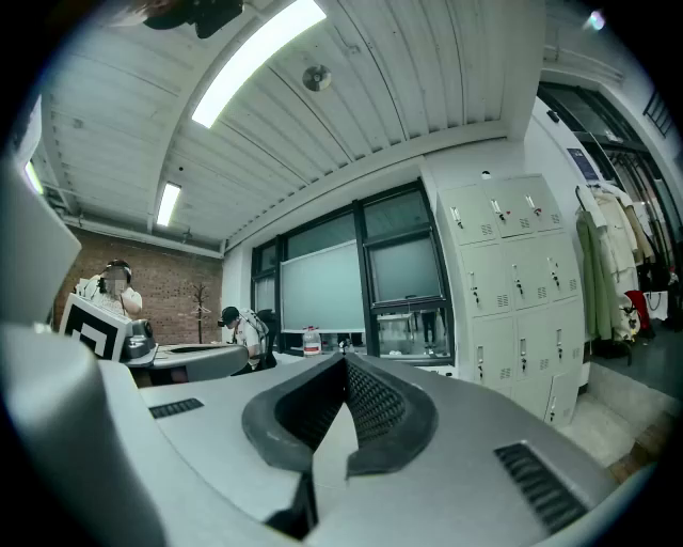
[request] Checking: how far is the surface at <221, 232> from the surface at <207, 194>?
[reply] Approximately 120 cm.
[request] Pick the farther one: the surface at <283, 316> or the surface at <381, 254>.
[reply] The surface at <283, 316>.
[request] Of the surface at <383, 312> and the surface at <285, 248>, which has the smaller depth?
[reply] The surface at <383, 312>.
